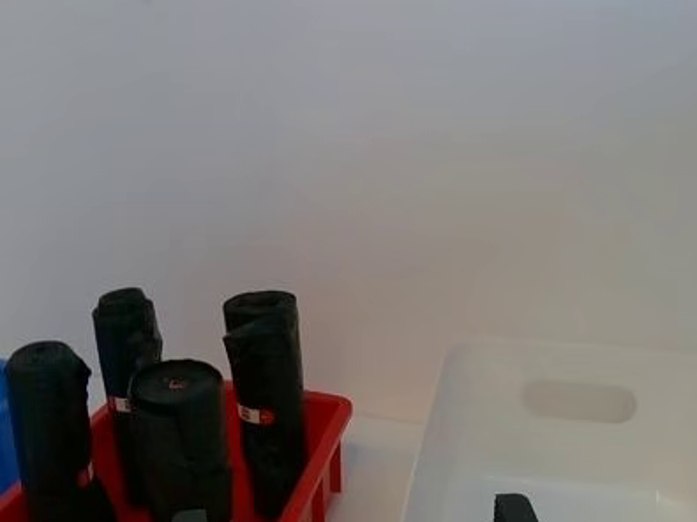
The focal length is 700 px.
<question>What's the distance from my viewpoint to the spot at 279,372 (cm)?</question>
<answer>About 43.9 centimeters from the camera.</answer>
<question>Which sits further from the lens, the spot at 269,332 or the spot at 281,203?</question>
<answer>That's the spot at 281,203.</answer>
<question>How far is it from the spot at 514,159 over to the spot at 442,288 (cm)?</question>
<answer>Estimated: 11.7 centimeters.</answer>
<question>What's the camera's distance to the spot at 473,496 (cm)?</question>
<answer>The spot at 473,496 sits about 50.1 centimeters away.</answer>
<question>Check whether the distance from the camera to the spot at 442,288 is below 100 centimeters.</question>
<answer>yes</answer>
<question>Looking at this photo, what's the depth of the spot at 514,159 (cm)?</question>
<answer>It's about 52.2 centimeters away.</answer>
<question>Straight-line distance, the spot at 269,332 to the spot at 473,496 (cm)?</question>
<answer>I get 20.5 centimeters.</answer>
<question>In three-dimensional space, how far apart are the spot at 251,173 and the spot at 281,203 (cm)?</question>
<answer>Around 3.5 centimeters.</answer>
